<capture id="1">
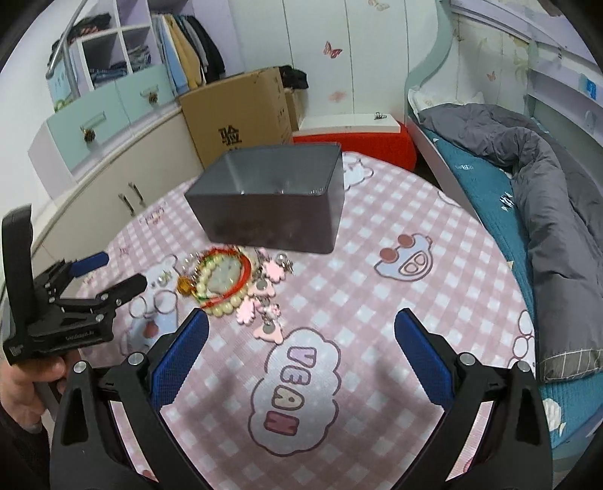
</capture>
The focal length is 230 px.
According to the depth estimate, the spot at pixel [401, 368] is 0.133 metres from the camera.
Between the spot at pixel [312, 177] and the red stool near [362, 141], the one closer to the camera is the spot at pixel [312, 177].
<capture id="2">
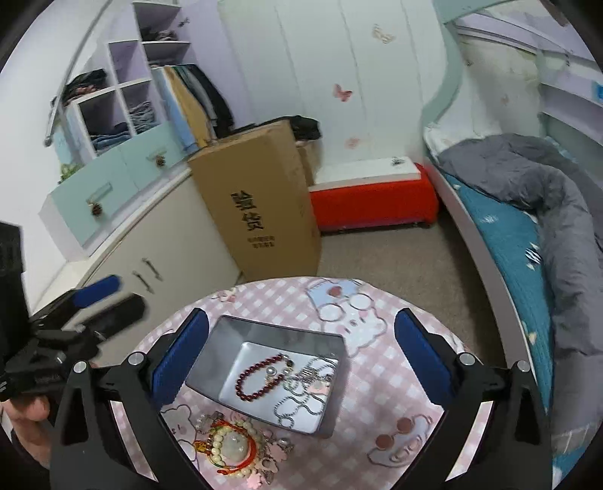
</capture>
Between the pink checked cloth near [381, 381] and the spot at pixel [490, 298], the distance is 0.712 metres.
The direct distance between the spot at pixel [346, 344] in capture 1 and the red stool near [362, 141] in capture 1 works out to 1.344 metres.
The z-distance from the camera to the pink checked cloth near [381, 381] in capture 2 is 0.201 metres.
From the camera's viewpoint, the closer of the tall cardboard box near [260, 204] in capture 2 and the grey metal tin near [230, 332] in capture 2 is the grey metal tin.
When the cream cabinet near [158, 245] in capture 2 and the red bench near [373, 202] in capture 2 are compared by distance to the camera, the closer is the cream cabinet.
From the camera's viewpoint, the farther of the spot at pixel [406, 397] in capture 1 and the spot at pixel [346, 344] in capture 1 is the spot at pixel [346, 344] in capture 1.
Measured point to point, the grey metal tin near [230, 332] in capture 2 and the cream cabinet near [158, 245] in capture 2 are 0.754 metres apart.
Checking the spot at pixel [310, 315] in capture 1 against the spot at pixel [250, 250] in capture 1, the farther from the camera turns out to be the spot at pixel [250, 250] in capture 1.
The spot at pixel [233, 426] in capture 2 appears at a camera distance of 0.184 metres.
